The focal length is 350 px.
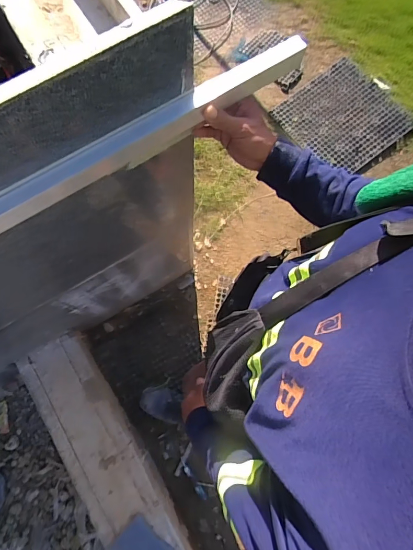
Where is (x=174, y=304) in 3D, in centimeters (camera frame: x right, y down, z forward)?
(-13.9, 12.3, 146.6)

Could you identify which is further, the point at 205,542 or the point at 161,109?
the point at 205,542

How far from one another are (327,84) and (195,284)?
1202 mm

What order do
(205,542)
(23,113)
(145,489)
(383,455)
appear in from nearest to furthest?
1. (383,455)
2. (23,113)
3. (145,489)
4. (205,542)

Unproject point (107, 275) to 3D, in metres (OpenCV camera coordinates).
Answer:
(-0.277, -0.001, 0.949)

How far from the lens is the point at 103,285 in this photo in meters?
1.00

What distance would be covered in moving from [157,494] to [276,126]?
62.73 inches

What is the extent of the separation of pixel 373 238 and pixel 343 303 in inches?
2.68

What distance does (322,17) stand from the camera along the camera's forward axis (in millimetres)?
1797

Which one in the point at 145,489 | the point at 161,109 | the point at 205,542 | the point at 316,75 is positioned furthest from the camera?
the point at 316,75

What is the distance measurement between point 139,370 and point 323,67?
1.70 metres

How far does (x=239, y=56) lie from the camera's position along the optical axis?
175.3 centimetres

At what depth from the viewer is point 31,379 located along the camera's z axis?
3.835 ft

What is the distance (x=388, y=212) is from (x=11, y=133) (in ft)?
1.30

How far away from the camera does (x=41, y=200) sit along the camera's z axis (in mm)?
450

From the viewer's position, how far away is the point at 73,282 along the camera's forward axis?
85.2 cm

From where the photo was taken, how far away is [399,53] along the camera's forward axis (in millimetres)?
1759

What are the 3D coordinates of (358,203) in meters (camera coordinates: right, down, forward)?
(0.167, -0.080, 0.395)

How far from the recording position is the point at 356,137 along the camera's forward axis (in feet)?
5.56

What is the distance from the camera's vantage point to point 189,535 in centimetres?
125.8

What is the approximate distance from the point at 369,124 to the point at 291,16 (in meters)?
0.71

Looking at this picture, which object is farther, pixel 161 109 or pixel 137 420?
pixel 137 420
